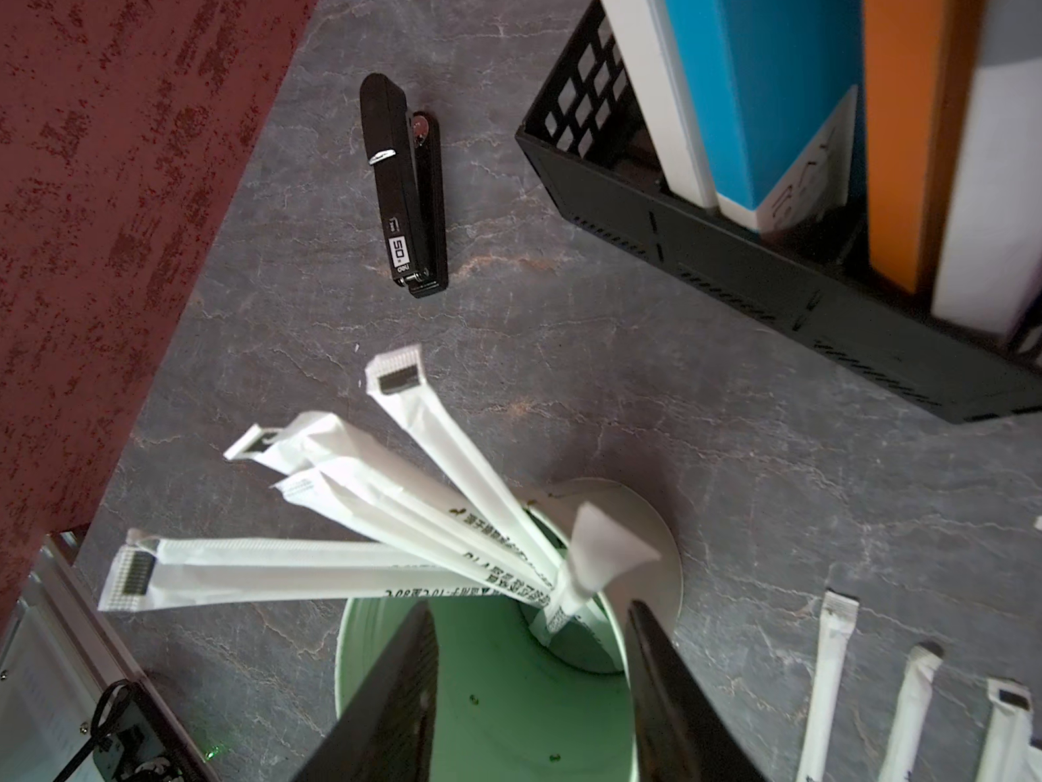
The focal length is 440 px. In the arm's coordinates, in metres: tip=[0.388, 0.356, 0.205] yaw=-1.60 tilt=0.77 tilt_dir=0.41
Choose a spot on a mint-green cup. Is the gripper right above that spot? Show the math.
Mint-green cup: pixel (529, 717)
Going straight down, the gripper lands at: (578, 598)
Gap right in the picture ≈ -0.052 m
Gap up in the picture ≈ -0.073 m
Picture right, in the arm's axes = (cos(yaw), sin(yaw)) = (cos(-1.60), sin(-1.60)) = (-0.029, -1.000)
Picture up, in the arm's axes = (-sin(yaw), cos(yaw)) = (1.000, -0.029)
Move = gap right × picture right + gap up × picture up = -0.052 × (-0.029, -1.000) + (-0.073) × (1.000, -0.029) = (-0.071, 0.054) m
New position = tip + move = (0.388, 0.356) + (-0.071, 0.054) = (0.317, 0.410) m
Distance to move = √((-0.071)² + 0.054²) = 0.089 m
Lined up (within 0.02 m)? 0.089 ≥ 0.02, so no
